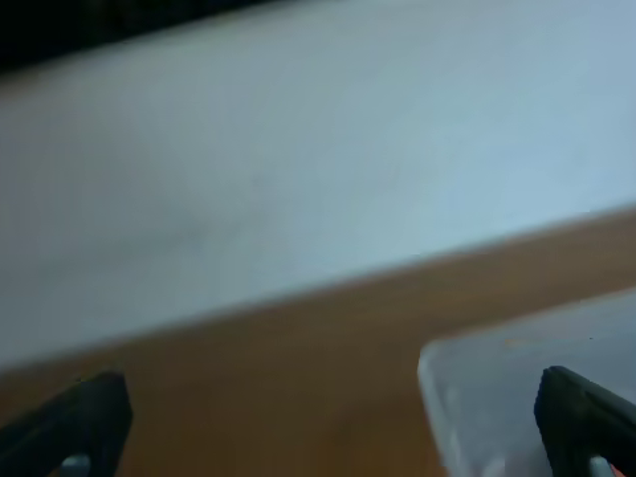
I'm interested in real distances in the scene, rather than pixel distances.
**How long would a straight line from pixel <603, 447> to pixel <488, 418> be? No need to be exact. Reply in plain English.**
The Euclidean distance from pixel <603, 447> to pixel <488, 418> measures 252 mm.

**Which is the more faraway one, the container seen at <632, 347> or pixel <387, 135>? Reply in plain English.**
Of the container seen at <632, 347> and pixel <387, 135>, the one farther from the camera is pixel <387, 135>.

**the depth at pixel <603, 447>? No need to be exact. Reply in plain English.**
The camera sees pixel <603, 447> at a depth of 71 mm.

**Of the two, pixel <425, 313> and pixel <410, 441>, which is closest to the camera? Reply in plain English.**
In the comparison between pixel <425, 313> and pixel <410, 441>, the closer to the camera is pixel <410, 441>.

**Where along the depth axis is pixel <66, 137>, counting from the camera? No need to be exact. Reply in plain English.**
The distance from the camera to pixel <66, 137> is 594 mm.

